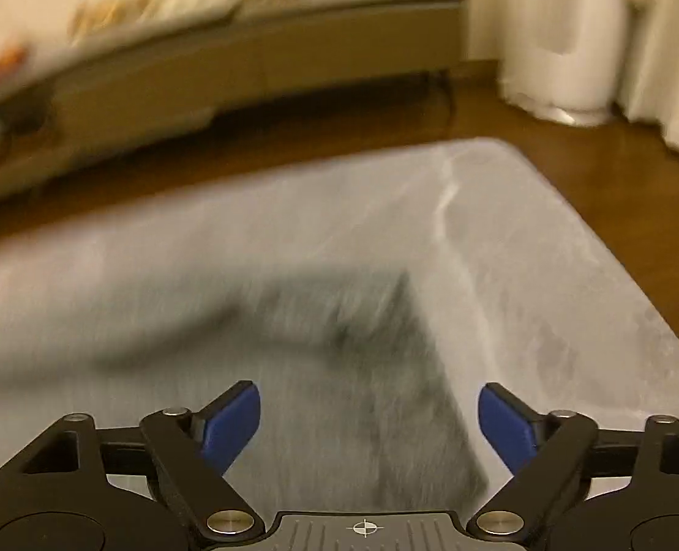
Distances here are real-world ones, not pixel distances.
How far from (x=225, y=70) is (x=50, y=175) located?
67.0 cm

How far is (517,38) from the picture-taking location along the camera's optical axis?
126.4 cm

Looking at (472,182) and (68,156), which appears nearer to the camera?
(472,182)

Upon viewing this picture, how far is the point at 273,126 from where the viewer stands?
132.8 cm

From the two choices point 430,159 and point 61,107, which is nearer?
point 430,159

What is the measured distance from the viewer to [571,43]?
3.762 feet

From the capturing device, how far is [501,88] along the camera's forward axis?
1.490m

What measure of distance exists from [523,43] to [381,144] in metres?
0.610

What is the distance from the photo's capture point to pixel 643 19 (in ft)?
3.546

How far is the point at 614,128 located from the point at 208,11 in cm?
139.3

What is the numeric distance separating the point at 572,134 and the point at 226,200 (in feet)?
4.679

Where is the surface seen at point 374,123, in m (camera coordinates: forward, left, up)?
(1.303, -0.099, 0.452)

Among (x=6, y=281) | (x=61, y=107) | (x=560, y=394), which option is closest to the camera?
(x=560, y=394)

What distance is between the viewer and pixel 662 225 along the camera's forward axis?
1.008m

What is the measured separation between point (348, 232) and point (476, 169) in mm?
99

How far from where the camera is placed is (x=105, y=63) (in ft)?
3.084

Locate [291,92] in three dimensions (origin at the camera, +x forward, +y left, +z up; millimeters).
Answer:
(1134, 130, 485)

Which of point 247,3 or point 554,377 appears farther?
point 247,3

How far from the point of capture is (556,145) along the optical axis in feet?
4.212

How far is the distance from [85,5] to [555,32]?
1.462m

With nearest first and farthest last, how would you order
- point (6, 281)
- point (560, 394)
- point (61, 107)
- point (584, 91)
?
point (560, 394) → point (6, 281) → point (61, 107) → point (584, 91)

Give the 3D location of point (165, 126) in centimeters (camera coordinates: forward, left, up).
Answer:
(111.8, 47.0, 40.2)

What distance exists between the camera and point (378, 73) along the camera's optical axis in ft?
3.791
